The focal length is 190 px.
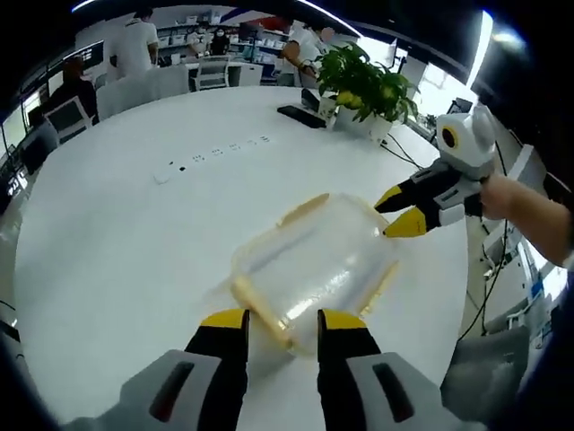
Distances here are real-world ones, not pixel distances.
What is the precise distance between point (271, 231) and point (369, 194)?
0.793 feet

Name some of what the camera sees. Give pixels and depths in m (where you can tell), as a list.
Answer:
- clear plastic container [309, 265]
- black phone [296, 112]: 0.580 m
- white table [117, 233]
- potted plant [362, 85]: 0.425 m

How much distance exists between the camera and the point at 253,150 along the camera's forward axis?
376 mm

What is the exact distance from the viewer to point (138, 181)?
259mm

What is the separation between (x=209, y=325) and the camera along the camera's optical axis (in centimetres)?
8.5

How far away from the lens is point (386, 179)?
0.438m

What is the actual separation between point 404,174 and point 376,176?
6.55 inches

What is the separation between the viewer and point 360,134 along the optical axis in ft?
1.873

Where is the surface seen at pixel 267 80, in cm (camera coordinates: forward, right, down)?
(366.4, -37.5, -348.0)

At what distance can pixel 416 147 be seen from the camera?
827 mm

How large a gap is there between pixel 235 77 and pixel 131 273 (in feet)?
10.779

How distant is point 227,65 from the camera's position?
6.728 ft

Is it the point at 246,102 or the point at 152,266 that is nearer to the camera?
the point at 152,266

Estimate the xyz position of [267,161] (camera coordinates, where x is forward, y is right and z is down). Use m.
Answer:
(0.360, -0.030, -0.122)

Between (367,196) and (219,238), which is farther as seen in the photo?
(367,196)

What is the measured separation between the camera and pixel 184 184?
0.905ft

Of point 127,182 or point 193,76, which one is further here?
point 193,76

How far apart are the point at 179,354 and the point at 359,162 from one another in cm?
51.5
